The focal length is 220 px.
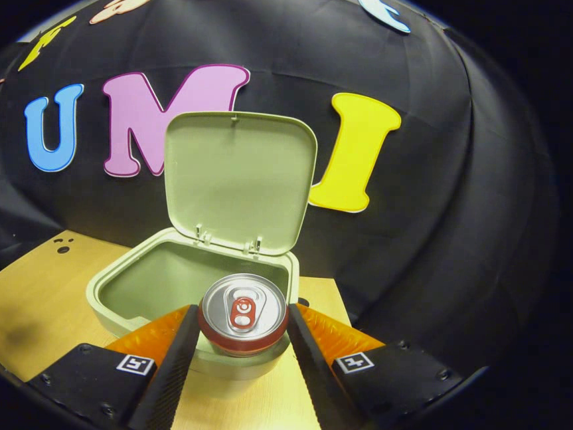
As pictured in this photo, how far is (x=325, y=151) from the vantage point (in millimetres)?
408

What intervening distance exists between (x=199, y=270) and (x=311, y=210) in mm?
280

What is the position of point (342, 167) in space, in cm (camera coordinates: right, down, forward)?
(12.2, -11.0, 42.7)

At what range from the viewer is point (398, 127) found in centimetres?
37.9

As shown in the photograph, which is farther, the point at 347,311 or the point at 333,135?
the point at 347,311

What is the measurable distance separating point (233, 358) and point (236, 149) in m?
0.236

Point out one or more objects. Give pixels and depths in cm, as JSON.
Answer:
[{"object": "can", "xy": [244, 313], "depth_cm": 11.3}, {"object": "open bin", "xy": [108, 291], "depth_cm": 14.9}, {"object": "raised lid", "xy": [241, 171], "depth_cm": 24.6}]

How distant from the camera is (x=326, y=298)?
0.574 metres

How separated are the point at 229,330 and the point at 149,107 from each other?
18.46 inches

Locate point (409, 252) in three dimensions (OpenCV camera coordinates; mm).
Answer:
(388, 123, 570)

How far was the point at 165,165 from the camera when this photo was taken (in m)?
0.247

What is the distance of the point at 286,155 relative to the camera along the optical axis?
228mm

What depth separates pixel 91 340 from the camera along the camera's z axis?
220 millimetres

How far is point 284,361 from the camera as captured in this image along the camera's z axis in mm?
342

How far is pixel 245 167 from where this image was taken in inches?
9.55

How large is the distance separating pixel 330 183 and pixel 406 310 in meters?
0.527

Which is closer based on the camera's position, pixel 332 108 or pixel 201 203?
pixel 201 203

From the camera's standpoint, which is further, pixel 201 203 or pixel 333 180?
pixel 333 180
